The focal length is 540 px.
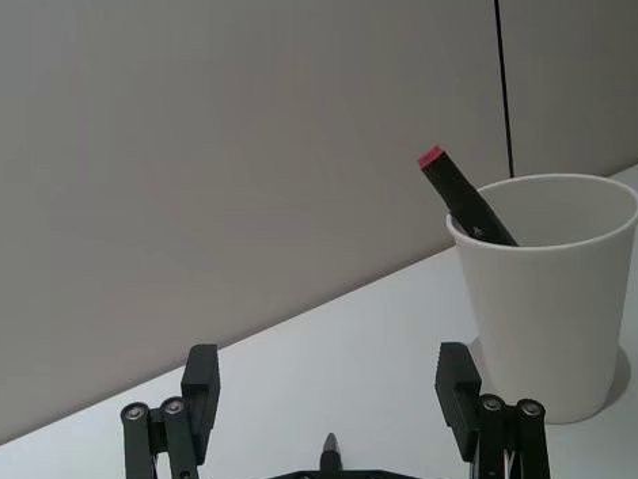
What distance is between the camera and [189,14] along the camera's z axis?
348 millimetres

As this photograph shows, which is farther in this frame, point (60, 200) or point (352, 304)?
point (352, 304)

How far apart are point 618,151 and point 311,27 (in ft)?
1.180

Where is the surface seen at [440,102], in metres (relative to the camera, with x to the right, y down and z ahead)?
(0.101, -0.114, 0.447)

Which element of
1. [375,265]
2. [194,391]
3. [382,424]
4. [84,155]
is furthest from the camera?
[375,265]

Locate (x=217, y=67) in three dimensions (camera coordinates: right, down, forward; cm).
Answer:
(-6.9, -11.8, 36.6)

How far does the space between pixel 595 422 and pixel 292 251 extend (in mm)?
245

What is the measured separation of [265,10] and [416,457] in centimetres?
30.0

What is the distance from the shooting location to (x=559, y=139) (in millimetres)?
513

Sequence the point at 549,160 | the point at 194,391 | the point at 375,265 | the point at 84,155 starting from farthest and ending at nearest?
1. the point at 549,160
2. the point at 375,265
3. the point at 84,155
4. the point at 194,391

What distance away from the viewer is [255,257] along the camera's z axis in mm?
423

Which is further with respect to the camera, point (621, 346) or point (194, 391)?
point (621, 346)

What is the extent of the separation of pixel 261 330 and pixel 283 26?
0.238 meters

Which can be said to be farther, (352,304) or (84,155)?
(352,304)

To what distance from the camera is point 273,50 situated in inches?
14.89

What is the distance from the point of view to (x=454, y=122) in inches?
18.08

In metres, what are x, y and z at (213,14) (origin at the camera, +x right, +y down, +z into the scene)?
(-0.070, -0.149, 0.354)

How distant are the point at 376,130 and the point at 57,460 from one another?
334mm

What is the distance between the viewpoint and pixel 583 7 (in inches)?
18.66

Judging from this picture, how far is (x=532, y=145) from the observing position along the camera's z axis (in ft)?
1.645

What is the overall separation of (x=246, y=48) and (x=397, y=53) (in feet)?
0.397

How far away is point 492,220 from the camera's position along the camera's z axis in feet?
0.898

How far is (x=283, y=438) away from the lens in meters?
0.320
